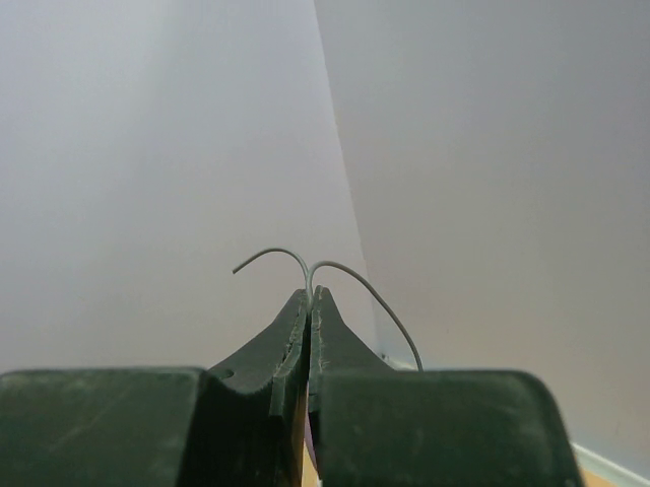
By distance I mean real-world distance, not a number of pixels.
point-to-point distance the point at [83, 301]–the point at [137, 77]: 35.1 cm
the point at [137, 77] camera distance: 60.2 cm
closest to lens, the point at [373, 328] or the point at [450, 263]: the point at [450, 263]
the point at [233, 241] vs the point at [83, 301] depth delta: 13.0 cm
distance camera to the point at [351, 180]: 85.7 cm
